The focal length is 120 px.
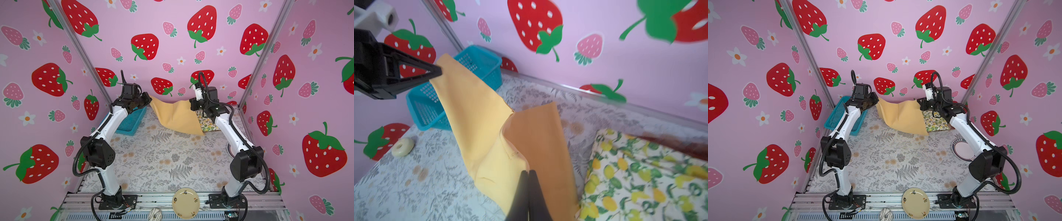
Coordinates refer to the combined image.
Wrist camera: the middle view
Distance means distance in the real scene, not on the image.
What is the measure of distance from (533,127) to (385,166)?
1.928 feet

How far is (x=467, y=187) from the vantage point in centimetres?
36.4

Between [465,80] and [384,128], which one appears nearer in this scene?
[465,80]

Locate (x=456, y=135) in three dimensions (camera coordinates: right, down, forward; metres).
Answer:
(-0.131, 0.046, 0.223)

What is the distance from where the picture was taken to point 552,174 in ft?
1.062

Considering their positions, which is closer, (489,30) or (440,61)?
(440,61)

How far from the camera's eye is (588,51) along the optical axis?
0.347 metres

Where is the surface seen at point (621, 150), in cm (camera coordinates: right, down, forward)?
(21.1, 9.0, 28.0)

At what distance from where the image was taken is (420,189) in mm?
392

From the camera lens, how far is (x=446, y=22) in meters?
0.591

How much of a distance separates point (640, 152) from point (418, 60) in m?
0.471

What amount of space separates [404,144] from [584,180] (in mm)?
629

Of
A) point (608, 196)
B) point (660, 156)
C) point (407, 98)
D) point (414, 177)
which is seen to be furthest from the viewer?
point (407, 98)

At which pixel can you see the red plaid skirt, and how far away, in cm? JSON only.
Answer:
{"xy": [670, 141], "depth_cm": 30.4}

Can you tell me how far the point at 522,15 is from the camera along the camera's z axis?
0.372 m

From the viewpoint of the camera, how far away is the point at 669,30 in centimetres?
23.6

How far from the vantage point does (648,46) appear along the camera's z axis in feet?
0.883

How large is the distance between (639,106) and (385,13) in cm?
61.3
